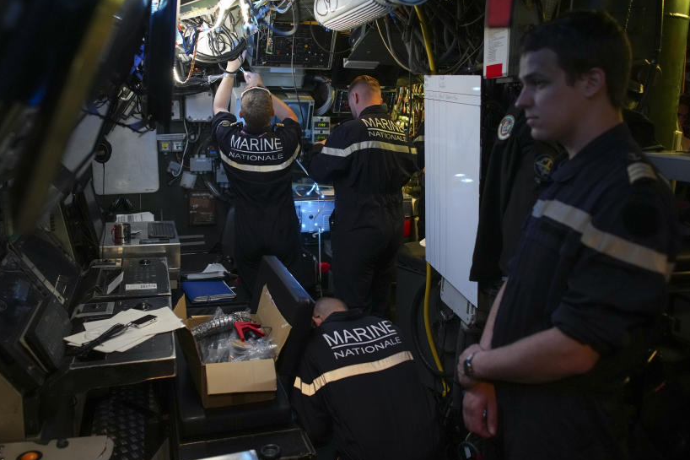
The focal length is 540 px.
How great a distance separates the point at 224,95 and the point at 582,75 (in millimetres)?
3322

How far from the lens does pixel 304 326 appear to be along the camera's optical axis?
2.17 meters

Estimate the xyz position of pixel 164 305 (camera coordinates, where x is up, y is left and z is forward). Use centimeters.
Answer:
(-34, 81, 247)

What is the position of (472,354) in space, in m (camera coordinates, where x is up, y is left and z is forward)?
(-0.35, -0.36, 1.52)

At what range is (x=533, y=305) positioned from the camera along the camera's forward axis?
1377 millimetres

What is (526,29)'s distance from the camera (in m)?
2.21

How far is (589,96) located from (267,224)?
312 centimetres

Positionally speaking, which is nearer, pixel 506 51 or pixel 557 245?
pixel 557 245

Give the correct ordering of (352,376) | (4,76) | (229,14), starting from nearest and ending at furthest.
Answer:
(4,76) → (352,376) → (229,14)

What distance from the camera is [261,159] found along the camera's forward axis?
396 centimetres

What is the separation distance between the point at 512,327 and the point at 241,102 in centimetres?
303

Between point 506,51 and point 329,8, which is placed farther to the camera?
point 329,8

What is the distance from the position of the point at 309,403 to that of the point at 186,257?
3.83 meters

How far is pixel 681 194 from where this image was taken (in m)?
2.50

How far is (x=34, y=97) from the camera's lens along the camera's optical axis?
0.57 meters

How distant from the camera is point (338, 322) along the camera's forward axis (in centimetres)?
222

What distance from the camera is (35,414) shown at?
1649mm

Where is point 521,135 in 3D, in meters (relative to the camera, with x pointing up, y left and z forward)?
(0.38, -0.71, 2.16)

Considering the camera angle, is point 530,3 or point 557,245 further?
point 530,3

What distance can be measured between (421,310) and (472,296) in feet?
3.00

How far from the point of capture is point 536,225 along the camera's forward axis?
1404 mm

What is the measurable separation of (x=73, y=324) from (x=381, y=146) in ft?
7.55

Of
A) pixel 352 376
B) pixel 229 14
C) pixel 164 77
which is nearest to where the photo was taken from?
pixel 164 77
